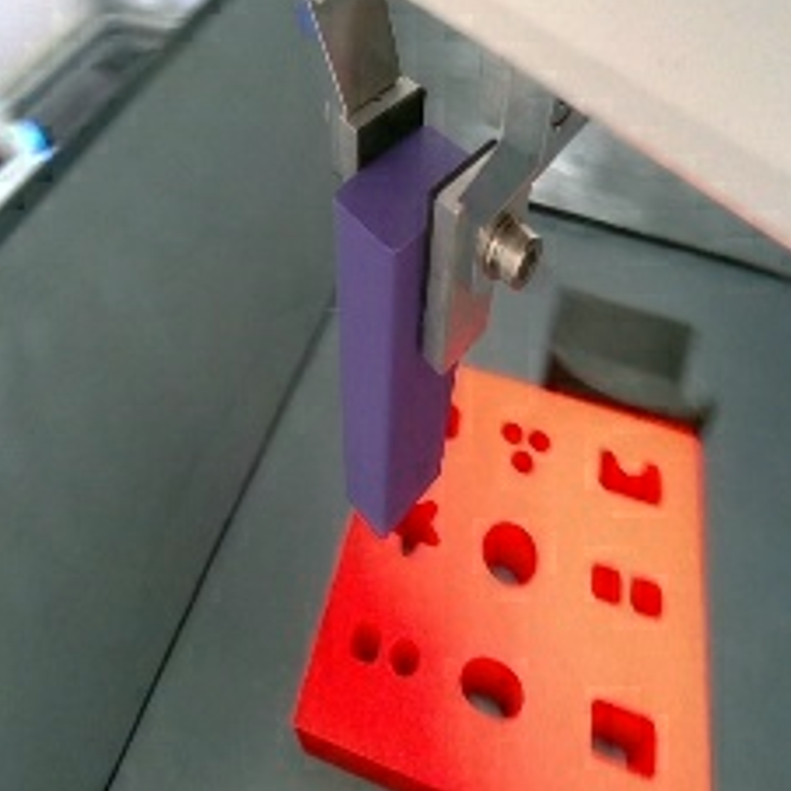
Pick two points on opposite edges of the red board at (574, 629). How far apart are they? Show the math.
Actual span ≈ 22.6 cm
Opposite edges: (341, 564), (705, 666)
Apparent span = √((705 − 341)² + (666 − 564)²) = 378 px
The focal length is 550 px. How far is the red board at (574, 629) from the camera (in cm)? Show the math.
Depth = focal length × actual span / apparent span = 550 × 22.6 / 378 = 32.9 cm
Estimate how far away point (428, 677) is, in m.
0.325
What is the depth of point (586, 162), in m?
0.580
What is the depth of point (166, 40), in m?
0.463
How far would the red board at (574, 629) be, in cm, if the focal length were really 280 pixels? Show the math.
Depth = focal length × actual span / apparent span = 280 × 22.6 / 378 = 16.7 cm
